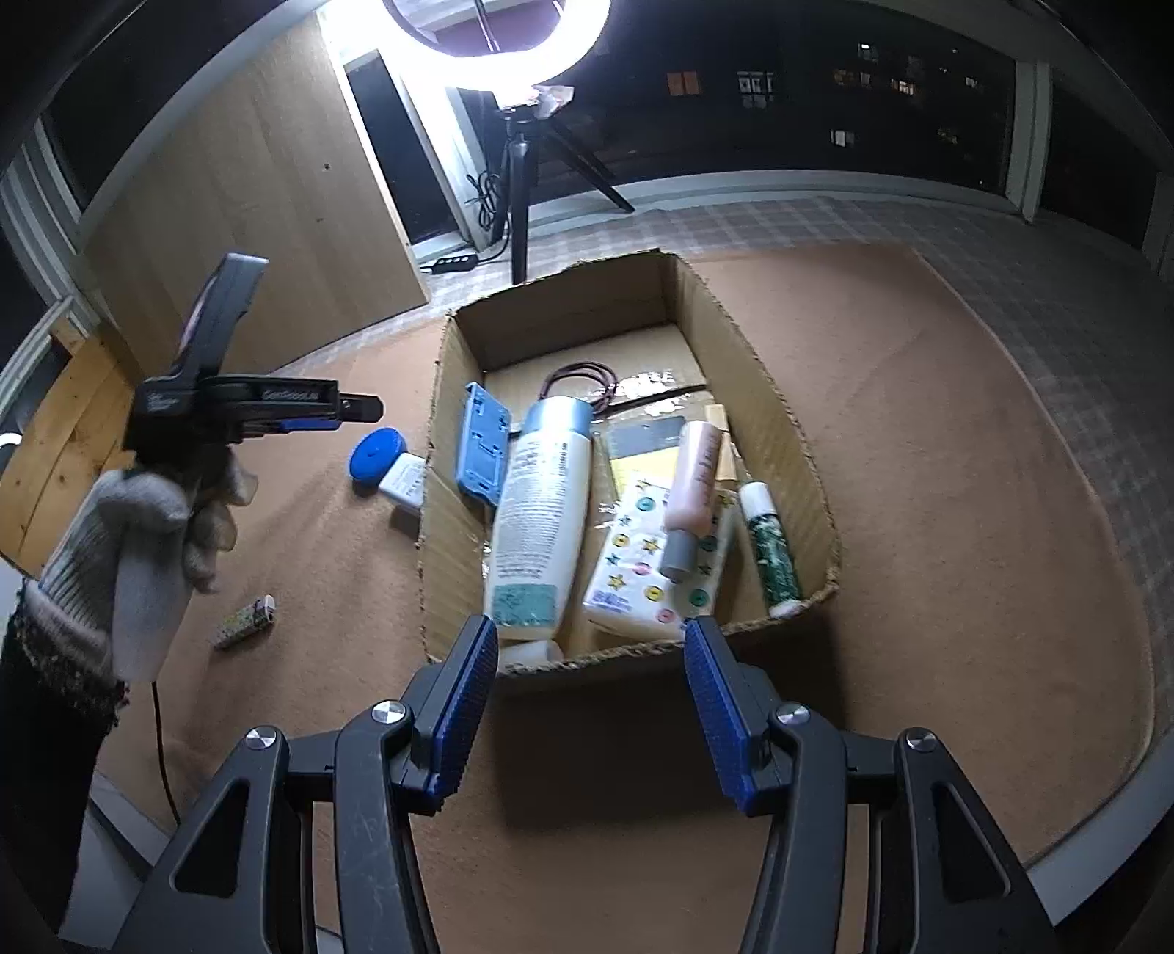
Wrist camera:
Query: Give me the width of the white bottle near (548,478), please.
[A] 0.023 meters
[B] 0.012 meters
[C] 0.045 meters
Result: [C]
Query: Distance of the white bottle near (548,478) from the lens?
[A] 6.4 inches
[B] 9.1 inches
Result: [B]
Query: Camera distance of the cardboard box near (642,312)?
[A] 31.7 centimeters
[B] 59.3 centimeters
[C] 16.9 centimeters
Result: [A]
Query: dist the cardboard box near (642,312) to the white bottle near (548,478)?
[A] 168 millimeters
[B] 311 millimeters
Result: [A]
